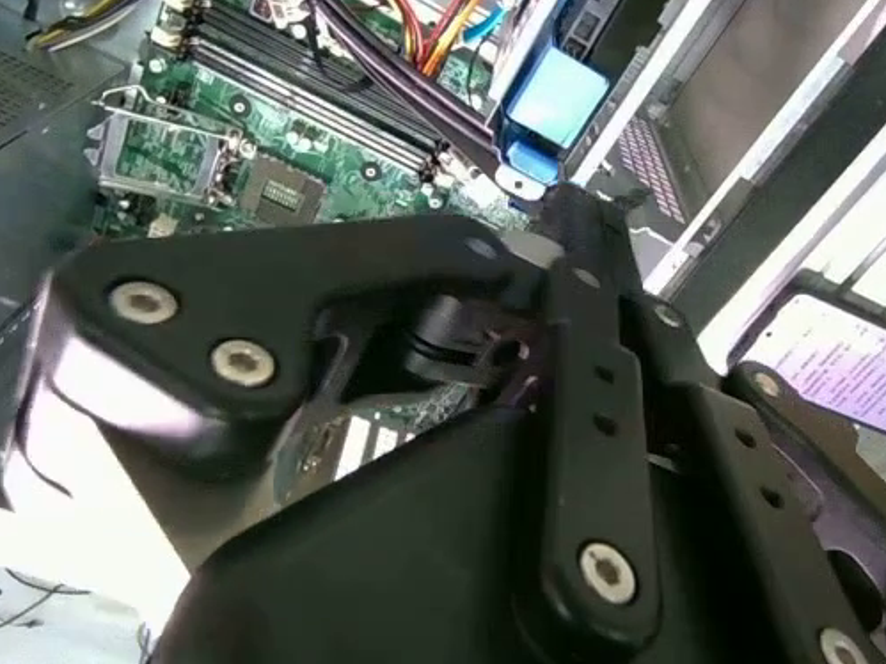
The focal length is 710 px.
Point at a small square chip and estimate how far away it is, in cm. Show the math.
Position in the image: (283, 196)
Edges: (247, 181), (319, 210)
Size in pixels = √((319 - 247)² + (210 - 181)²) = 78 px
Physical size ≈ 4.2 cm
Depth = focal length × physical size / size in pixels = 710 × 4.2 / 78 = 38.2 cm
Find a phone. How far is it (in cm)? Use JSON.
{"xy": [878, 377], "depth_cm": 47.5}
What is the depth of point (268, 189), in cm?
39.2
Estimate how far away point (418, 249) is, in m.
0.104
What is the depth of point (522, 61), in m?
0.225
